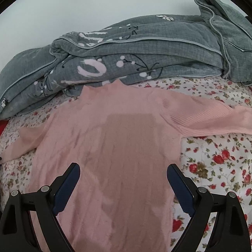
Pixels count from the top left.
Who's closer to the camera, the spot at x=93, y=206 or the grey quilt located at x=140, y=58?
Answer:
The spot at x=93, y=206
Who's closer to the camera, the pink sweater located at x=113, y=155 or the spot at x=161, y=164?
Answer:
The spot at x=161, y=164
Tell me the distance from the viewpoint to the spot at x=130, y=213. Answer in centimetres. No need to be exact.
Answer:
About 14 centimetres
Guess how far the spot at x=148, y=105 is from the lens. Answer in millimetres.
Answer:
About 290 millimetres
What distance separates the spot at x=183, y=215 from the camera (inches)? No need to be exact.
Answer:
About 5 inches
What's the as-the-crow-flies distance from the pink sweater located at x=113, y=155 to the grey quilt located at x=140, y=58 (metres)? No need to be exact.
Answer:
About 0.28 metres
